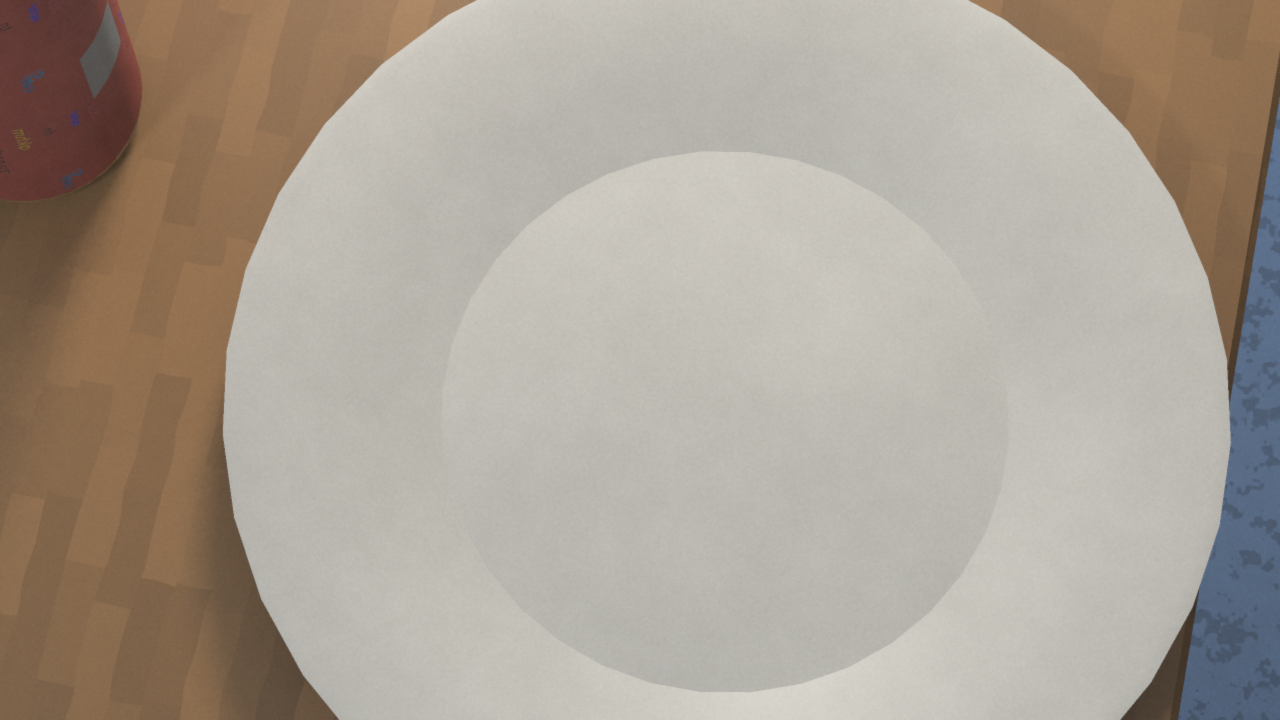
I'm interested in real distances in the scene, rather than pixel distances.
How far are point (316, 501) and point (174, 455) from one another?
0.129ft

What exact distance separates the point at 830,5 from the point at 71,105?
7.01 inches

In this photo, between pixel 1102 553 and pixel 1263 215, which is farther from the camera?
pixel 1263 215

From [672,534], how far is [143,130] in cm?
15.9

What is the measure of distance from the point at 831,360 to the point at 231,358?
0.448 feet

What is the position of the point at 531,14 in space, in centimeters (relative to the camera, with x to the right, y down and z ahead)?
(-2.5, -8.1, 81.4)

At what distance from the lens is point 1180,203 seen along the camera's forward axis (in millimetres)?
817

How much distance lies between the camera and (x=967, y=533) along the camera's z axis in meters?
0.788

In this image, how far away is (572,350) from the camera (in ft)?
2.627

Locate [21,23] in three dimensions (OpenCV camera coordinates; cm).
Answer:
(-12.8, -7.0, 72.5)

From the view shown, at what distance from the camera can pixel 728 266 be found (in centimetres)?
80.7

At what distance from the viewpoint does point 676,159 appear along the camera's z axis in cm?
81.6

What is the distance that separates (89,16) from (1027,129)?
0.711 ft

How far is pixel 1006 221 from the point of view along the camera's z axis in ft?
2.644

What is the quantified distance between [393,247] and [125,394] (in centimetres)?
7.0

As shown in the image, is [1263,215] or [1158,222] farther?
[1263,215]

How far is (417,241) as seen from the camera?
803 mm

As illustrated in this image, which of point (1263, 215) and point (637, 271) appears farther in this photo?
point (1263, 215)

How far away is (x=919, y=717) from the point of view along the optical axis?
767 millimetres

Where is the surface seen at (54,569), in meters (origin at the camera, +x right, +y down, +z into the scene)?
(-0.132, 0.047, 0.788)

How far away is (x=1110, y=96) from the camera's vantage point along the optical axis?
2.710ft
